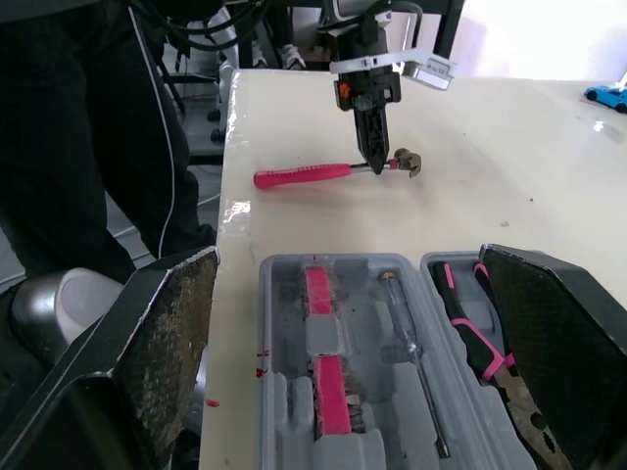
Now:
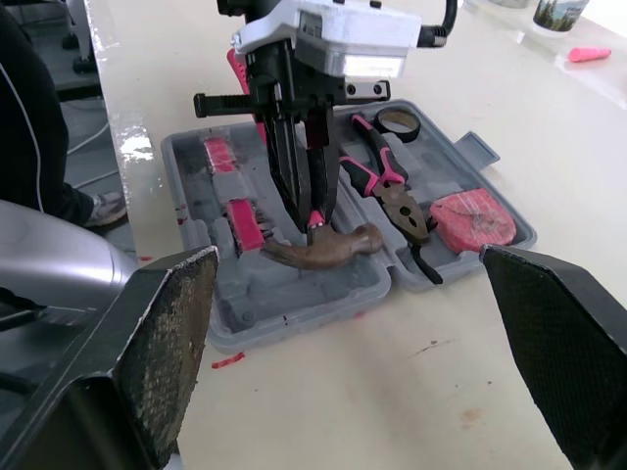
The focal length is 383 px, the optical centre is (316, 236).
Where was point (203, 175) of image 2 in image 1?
[296, 309]
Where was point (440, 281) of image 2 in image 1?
out of view
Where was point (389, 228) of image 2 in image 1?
[514, 443]
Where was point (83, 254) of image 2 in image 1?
hidden
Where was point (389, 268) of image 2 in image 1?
out of view
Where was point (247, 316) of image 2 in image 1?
out of view
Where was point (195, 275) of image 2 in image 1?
on the gripper
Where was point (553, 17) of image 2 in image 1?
out of view
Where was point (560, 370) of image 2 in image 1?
on the gripper
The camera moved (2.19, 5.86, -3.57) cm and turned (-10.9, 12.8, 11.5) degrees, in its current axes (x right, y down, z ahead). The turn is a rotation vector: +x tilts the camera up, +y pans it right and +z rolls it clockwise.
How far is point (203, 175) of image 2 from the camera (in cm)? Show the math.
Match in image 1: (296, 309)
Lens distortion: small
With the camera's turn undone = (296, 309) rotated by (10.9, -12.8, -11.5) degrees = (217, 248)
Parallax in y = 248 − 175 = 73 px
Pixels from centre = 248 − 236 = 12 px
Depth = (focal length × move down − pixels from centre × move ahead) / parallax = (383 × 5.86 − 12 × (-3.57)) / 73 = (2244.38 − (-42.84)) / 73 = 2287.22 / 73 = 31.3 cm
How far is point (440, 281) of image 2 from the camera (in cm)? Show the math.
Match in image 1: out of view, so can't triangulate
Estimated depth ≈ 25.5 cm
